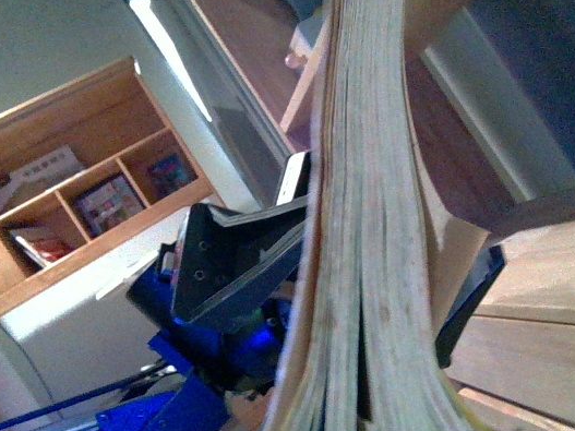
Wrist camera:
1. Give the range difference of pixel (524, 361) relative to pixel (439, 394). A rough figure will do.
406 millimeters
2. Could you estimate how far pixel (325, 183) is from the camera? A rough figure will do.
74 millimeters
3. In this picture, how far from the camera is pixel (116, 204)? A rough figure will do.
1843 millimeters
4. Estimate the distance between the camera and pixel (250, 308). A rough figure will do.
198 millimeters
5. What depth does the camera see pixel (415, 343) at? A rough figure will do.
62 millimeters
